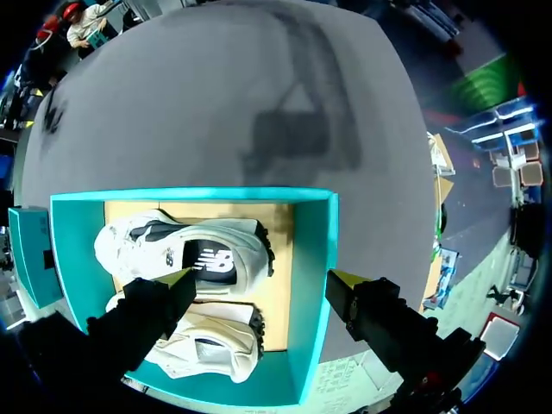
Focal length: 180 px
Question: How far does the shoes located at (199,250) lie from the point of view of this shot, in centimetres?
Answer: Maybe 21.6cm.

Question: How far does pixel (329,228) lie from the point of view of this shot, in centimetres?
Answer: Maybe 13.2cm.

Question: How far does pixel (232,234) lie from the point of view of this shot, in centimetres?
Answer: Maybe 18.5cm.

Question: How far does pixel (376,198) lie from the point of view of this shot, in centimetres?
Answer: Maybe 27.9cm.

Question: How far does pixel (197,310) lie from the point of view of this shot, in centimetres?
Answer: Maybe 22.4cm.

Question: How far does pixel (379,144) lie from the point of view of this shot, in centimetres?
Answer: Maybe 27.8cm.

